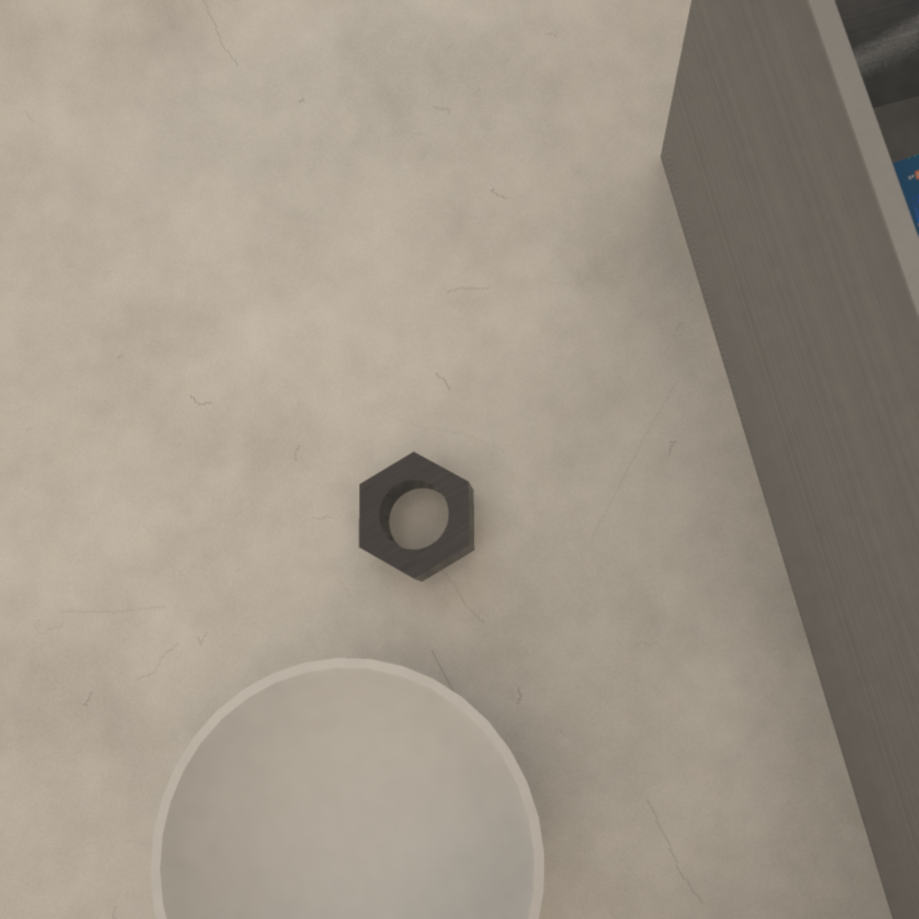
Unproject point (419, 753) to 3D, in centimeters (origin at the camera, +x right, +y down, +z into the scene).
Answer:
(-1.4, 10.2, 34.8)

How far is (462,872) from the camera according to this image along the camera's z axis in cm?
33.9

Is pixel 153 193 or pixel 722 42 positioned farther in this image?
pixel 153 193

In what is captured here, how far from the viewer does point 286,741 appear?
345 mm

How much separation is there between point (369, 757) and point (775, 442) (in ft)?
0.572

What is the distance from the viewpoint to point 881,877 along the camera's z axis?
1.078 feet

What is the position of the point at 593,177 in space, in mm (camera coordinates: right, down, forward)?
(51, -108, 384)

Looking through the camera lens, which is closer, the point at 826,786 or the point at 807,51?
the point at 807,51

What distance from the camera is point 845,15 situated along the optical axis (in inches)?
12.09

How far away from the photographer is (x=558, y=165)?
1.268 ft

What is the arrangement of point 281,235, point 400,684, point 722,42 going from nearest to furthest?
point 722,42 → point 400,684 → point 281,235

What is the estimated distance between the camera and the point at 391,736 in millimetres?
350

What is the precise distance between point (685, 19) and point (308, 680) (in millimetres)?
287

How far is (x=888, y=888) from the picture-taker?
324 mm

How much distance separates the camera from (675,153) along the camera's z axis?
1.172 feet

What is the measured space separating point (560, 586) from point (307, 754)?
0.106 metres

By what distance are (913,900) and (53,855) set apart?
11.33 inches
